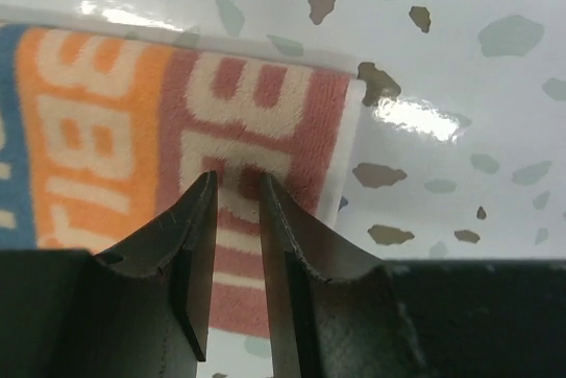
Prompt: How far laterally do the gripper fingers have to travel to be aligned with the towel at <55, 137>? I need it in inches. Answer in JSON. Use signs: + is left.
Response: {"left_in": 3.0}

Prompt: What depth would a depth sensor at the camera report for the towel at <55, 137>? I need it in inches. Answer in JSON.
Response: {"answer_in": 6.7}

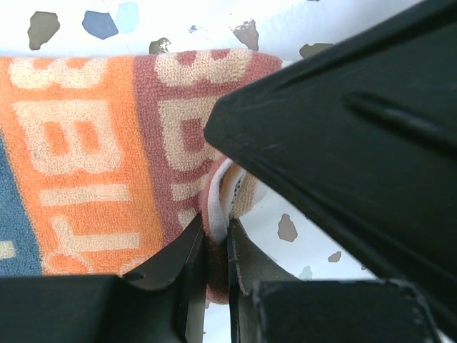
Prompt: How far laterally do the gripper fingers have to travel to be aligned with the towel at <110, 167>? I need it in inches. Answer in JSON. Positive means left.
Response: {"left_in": 2.0}

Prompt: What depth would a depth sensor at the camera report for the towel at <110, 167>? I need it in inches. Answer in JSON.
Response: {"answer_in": 5.2}

